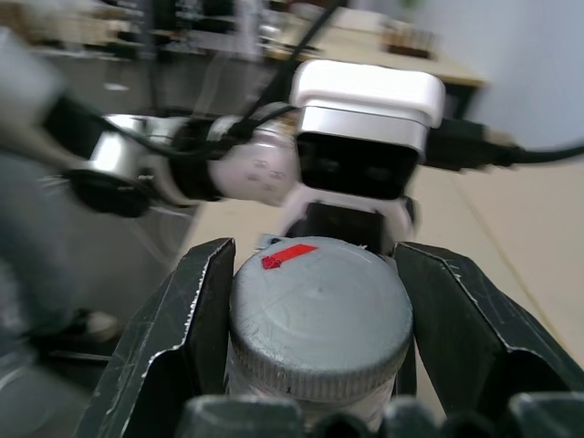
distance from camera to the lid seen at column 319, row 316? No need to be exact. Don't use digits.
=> Eight centimetres
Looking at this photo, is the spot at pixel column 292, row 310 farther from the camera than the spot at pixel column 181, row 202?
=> No
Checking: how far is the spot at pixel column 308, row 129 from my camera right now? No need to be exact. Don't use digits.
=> Twelve centimetres
